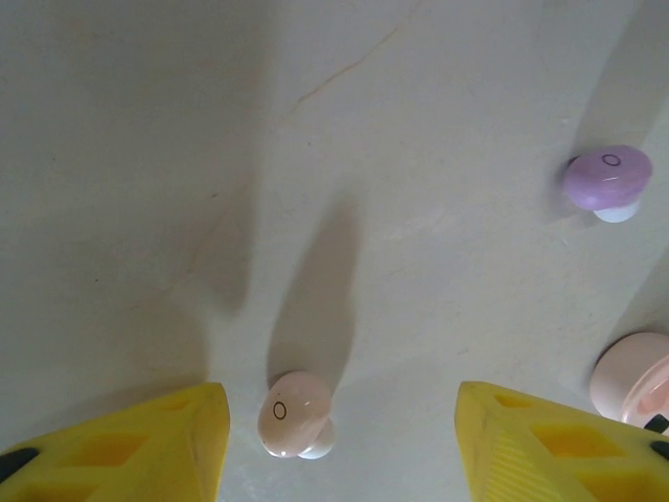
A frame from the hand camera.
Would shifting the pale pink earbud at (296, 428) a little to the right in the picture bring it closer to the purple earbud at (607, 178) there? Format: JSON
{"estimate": "yes"}
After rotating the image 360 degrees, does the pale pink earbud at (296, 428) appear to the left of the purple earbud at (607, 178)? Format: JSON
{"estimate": "yes"}
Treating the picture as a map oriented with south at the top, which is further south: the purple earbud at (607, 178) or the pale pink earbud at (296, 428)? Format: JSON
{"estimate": "the purple earbud"}
